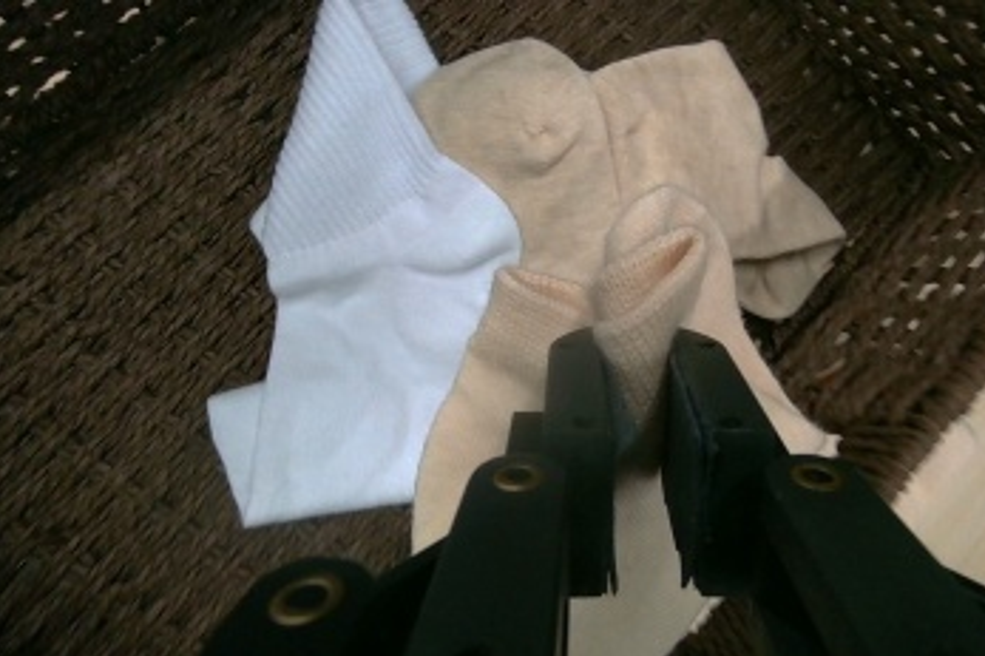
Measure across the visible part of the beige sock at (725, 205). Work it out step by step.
Physical span ~ 11.6 cm
Edge pixels: (630, 59), (793, 309)
Apparent span = sqrt((793 - 630)**2 + (309 - 59)**2) = 298 px
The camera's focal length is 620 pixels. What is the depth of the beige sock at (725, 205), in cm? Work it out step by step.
Distance from the camera = focal length * physical span / apparent span = 620 * 11.6 / 298 = 24.1 cm
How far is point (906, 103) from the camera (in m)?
0.259
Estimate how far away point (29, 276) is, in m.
0.206
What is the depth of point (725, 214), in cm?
23.2
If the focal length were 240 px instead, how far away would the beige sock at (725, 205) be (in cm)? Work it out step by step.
Distance from the camera = focal length * physical span / apparent span = 240 * 11.6 / 298 = 9.3 cm
